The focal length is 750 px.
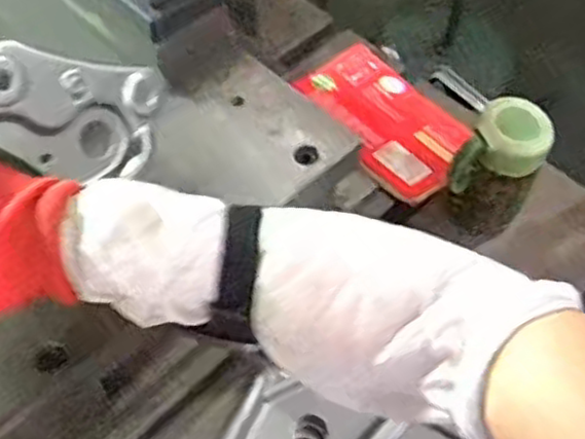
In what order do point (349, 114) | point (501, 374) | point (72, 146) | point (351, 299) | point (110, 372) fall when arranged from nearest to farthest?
1. point (501, 374)
2. point (351, 299)
3. point (72, 146)
4. point (110, 372)
5. point (349, 114)

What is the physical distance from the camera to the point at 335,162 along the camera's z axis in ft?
2.012

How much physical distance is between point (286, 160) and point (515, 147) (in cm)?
19.7

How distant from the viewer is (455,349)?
1.167ft

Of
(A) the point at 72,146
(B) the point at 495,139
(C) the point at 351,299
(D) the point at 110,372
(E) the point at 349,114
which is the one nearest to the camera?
(C) the point at 351,299

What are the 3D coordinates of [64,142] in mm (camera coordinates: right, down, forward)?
(-145, -49, 485)

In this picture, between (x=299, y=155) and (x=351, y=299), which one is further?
(x=299, y=155)

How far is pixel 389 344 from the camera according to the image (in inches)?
14.55

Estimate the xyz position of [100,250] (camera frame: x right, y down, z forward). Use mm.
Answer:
(-95, 15, 378)

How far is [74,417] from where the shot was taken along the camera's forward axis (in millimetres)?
570

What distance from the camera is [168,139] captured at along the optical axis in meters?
0.601

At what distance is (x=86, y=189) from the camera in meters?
0.406

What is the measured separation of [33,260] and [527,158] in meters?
0.422

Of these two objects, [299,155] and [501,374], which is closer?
[501,374]

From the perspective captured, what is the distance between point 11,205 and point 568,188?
1.902 ft

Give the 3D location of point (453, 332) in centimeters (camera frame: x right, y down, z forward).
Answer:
(7.7, 5.4, 35.7)

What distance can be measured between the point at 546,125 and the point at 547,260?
0.602 feet

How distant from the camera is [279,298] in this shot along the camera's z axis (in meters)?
0.381

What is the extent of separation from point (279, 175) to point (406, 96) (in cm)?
27.6

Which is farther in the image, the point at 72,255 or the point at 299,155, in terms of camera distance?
the point at 299,155

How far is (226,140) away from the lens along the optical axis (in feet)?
2.011

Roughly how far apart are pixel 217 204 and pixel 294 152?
21.3 cm

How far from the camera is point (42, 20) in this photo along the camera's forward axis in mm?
635
